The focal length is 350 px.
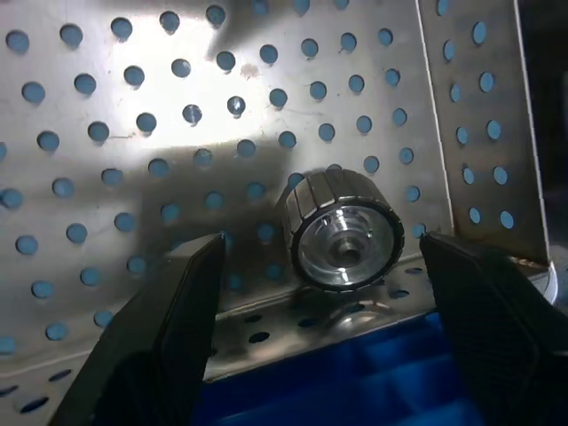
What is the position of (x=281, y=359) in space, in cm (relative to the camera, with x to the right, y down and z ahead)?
(-0.1, 4.5, 10.7)

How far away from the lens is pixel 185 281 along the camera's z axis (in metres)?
0.073

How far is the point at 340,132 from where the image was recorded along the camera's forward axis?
0.141m

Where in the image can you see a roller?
(340,232)

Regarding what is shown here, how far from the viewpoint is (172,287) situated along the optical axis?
7.2 cm

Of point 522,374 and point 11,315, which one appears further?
point 11,315

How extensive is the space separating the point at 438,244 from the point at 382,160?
0.199 ft

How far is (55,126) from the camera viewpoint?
120 mm

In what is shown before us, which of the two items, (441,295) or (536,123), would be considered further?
(536,123)

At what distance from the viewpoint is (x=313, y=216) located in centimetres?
11.3

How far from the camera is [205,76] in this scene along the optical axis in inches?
5.04

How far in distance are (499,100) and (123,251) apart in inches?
5.94

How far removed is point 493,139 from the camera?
0.131 meters

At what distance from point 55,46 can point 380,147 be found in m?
0.126

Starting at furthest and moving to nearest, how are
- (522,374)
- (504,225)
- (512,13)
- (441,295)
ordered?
(504,225) → (512,13) → (441,295) → (522,374)

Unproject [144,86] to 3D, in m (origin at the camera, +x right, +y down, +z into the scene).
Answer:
(-0.051, -0.047, 0.124)

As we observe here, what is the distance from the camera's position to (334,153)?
0.463ft

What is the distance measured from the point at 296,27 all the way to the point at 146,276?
0.112 m
